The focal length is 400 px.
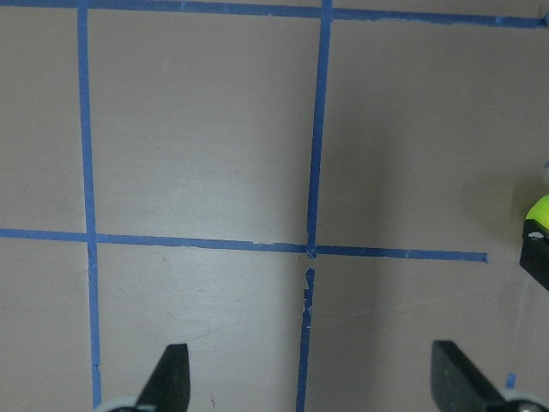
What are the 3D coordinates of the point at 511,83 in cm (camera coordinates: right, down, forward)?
(23.6, -12.4, 39.8)

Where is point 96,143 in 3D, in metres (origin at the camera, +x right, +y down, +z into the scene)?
(-0.189, -0.067, 0.418)

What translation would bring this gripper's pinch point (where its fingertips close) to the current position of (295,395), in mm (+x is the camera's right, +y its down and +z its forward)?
(10, 164, 309)

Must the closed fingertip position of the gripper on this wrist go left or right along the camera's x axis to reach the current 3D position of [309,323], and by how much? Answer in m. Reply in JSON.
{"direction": "right", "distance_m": 0.024}

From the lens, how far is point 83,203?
430 mm

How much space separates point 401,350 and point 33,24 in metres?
0.523

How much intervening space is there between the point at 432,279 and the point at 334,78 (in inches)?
9.49

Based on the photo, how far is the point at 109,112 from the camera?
0.412m

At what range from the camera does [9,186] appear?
42.8 cm

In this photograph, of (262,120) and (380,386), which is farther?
(380,386)

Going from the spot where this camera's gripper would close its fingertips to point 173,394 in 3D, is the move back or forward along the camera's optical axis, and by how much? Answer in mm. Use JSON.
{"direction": "back", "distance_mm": 35}

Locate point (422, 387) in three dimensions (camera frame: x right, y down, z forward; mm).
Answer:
(170, 210, 464)

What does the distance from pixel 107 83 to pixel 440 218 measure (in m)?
0.375

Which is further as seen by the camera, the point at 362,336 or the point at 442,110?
the point at 362,336

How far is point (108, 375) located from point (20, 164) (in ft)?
0.852

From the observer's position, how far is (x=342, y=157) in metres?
0.416

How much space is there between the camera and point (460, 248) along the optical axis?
1.414ft

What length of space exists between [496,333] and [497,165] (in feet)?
0.625

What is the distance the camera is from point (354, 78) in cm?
40.1

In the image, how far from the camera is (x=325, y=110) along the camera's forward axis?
0.407 meters

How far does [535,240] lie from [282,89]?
0.286 m

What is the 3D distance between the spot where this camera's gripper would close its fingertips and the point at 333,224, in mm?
276

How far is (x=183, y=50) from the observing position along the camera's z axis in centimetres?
39.9

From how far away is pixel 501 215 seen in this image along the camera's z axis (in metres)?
0.423

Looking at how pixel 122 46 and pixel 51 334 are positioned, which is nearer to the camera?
pixel 122 46
